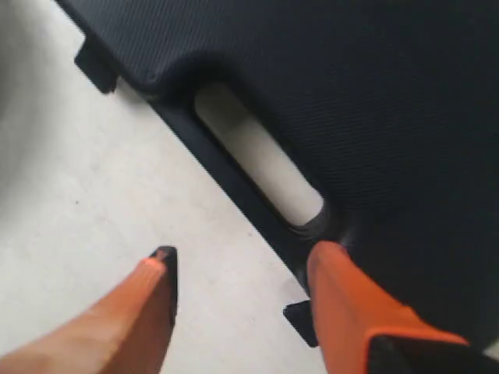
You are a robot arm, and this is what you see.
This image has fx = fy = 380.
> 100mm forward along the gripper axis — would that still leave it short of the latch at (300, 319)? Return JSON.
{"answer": false}
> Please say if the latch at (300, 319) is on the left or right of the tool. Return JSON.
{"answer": "right"}
